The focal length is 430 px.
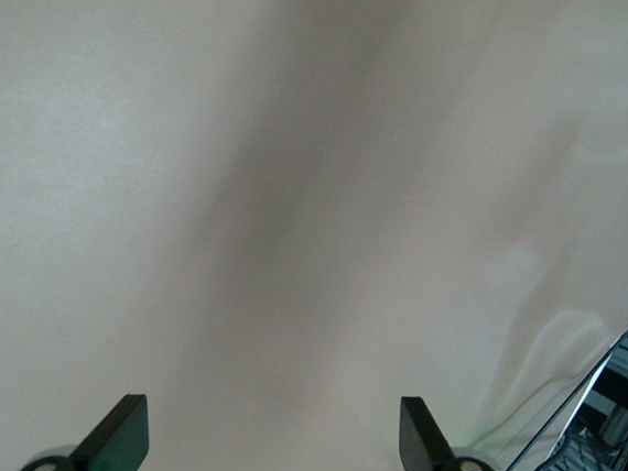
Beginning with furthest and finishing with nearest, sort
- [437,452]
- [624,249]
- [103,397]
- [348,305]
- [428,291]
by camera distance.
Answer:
1. [624,249]
2. [428,291]
3. [348,305]
4. [103,397]
5. [437,452]

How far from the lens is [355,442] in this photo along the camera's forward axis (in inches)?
23.66

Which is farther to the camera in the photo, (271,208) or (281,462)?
(281,462)

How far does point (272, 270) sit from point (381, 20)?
317 mm

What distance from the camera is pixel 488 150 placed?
0.58 meters

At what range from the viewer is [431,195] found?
1.850 ft

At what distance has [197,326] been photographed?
19.38 inches

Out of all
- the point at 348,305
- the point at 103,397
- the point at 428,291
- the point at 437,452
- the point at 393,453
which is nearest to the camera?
the point at 437,452

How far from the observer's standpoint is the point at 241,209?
0.48m

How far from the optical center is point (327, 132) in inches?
19.73

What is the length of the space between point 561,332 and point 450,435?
9.71 inches

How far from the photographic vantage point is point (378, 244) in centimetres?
55.2

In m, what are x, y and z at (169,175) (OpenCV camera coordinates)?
(-0.154, -0.064, 0.451)

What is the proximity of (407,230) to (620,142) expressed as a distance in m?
0.38

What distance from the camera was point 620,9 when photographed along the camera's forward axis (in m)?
0.61

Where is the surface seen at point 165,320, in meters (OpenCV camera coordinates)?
(-0.168, 0.097, 0.479)

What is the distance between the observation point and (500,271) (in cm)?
62.5

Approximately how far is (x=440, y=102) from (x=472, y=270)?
0.23m

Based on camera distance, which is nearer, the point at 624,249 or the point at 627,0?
the point at 627,0

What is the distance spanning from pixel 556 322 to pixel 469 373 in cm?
17.3

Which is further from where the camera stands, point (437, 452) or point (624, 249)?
point (624, 249)

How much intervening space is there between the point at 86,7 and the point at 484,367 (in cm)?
68.3

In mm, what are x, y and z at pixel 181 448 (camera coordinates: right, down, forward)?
(-164, 263, 515)
